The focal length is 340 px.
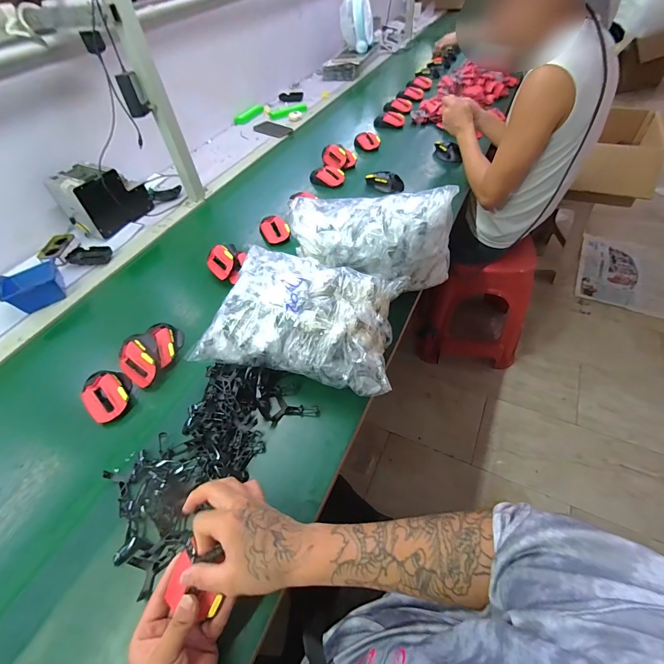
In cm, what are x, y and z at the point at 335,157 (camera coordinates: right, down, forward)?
(1.2, -53.0, 104.4)

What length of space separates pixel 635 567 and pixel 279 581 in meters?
0.297

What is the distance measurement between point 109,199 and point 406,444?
1.176m

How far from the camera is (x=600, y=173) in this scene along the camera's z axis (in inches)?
46.04

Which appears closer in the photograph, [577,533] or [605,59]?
[577,533]

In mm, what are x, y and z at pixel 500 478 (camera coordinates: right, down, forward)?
(559, 485, 1143)

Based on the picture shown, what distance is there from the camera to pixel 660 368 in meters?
1.408

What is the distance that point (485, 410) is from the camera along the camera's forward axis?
4.240 ft

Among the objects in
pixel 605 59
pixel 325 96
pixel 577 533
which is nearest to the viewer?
pixel 577 533

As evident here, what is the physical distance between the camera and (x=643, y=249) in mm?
1630

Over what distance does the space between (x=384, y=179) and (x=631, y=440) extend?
115.9 cm

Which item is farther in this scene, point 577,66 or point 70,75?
point 70,75

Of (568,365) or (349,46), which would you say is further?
(349,46)

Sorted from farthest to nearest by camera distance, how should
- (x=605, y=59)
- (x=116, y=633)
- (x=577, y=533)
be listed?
1. (x=605, y=59)
2. (x=116, y=633)
3. (x=577, y=533)

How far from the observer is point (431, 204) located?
1.846 feet

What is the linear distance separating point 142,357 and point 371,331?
1.318 feet

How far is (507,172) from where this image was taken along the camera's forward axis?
839 millimetres

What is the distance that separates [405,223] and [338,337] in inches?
9.06

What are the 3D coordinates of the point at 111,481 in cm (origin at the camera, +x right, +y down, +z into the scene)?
(-32.5, 22.1, 50.8)

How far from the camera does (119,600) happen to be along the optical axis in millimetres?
431

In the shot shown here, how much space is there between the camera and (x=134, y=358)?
61.5cm

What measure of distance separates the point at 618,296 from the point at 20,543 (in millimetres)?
2080

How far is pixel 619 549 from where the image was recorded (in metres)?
0.248
